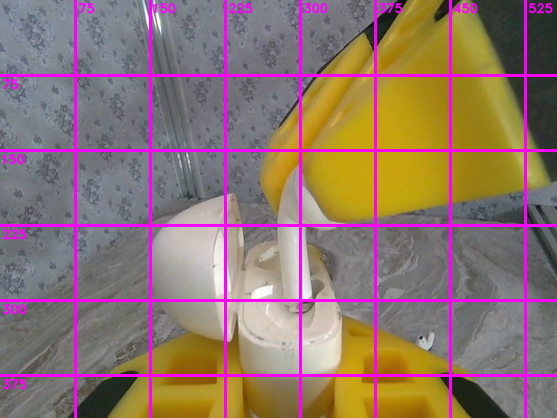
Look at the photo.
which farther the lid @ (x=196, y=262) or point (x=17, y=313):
Point (x=17, y=313)
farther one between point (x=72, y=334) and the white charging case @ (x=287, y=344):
Point (x=72, y=334)
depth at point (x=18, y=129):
49.0 centimetres
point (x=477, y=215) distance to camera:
65.6 centimetres
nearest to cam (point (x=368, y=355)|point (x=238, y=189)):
Point (x=368, y=355)
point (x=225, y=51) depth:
67.7 centimetres
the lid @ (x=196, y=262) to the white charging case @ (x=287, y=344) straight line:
1.9 centimetres
